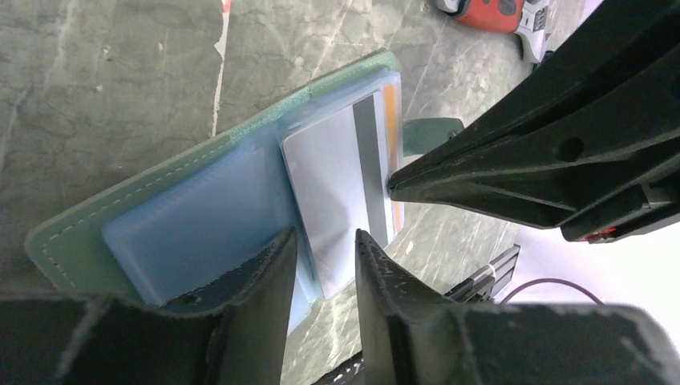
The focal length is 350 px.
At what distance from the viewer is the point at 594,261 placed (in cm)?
58.4

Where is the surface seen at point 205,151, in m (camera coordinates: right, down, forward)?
(-0.043, -0.014, 0.112)

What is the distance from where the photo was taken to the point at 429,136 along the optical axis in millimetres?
200

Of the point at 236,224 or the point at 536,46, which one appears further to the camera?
the point at 536,46

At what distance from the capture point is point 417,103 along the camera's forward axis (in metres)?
0.213

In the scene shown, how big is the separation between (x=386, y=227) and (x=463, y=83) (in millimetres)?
139

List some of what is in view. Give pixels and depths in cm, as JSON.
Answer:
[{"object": "mint-edged card holder", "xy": [72, 231], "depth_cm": 8.9}, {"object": "silvery credit card", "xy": [329, 172], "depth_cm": 14.5}]

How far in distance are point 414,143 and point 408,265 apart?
4.24 inches

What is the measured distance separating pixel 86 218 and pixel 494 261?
1.767ft

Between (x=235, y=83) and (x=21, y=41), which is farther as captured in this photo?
(x=235, y=83)

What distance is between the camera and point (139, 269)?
0.319 ft

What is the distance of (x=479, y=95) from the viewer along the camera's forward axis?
0.951 feet

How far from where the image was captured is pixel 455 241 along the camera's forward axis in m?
0.343

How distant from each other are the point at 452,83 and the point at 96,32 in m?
0.214

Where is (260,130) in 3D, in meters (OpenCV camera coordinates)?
(-0.029, -0.023, 0.125)

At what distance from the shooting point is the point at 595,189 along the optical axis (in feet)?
0.443

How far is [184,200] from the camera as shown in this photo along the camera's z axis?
0.104 meters

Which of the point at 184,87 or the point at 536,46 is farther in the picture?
the point at 536,46
